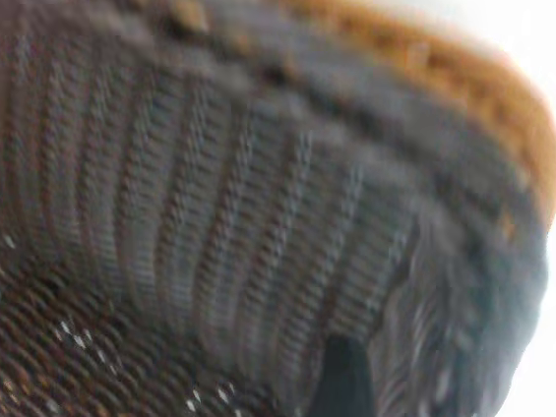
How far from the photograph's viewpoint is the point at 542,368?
0.856 feet

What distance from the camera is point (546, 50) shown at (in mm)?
216

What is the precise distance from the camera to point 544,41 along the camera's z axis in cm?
21.5

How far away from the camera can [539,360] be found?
26.0 cm
